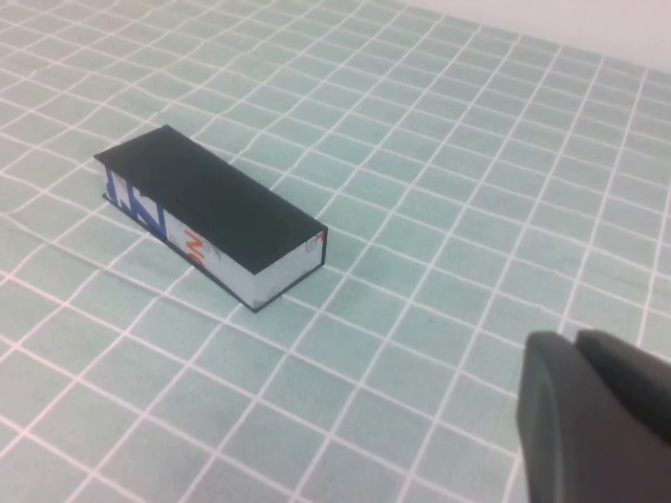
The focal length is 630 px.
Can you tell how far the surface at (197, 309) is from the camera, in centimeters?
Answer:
41.4 centimeters
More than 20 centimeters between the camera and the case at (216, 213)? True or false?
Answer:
true
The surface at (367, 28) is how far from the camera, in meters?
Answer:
0.764 meters
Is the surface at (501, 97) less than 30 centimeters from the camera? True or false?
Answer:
false
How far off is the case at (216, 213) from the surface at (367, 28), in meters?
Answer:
0.434 meters
